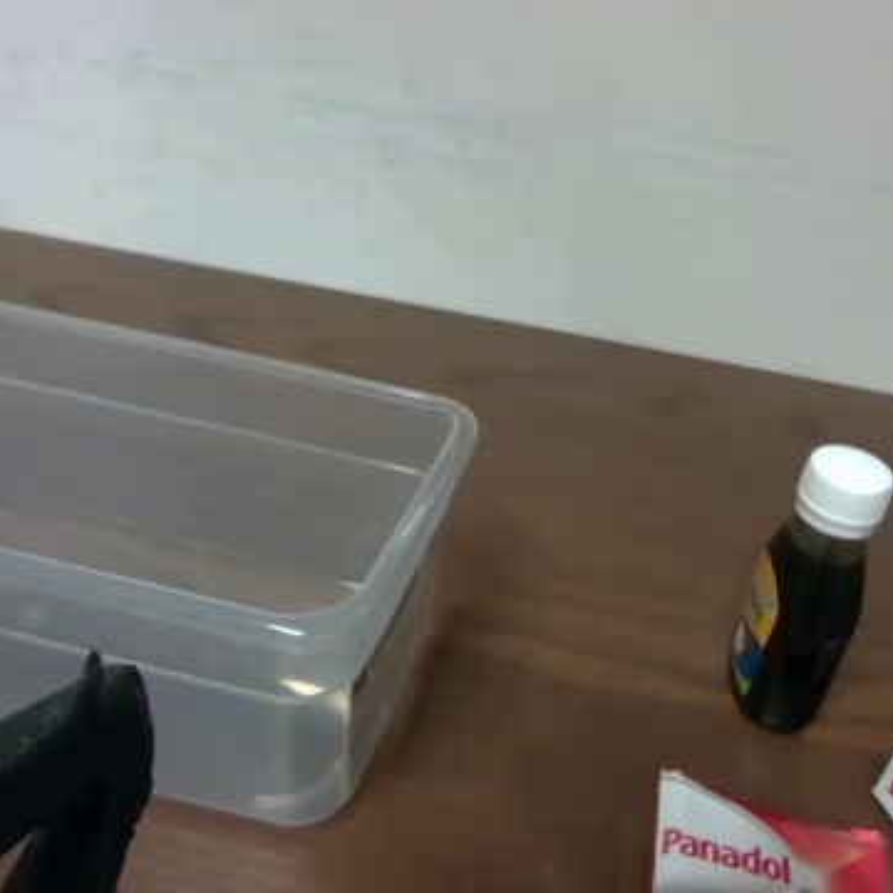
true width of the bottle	4 cm.
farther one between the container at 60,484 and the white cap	The container.
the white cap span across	3 cm.
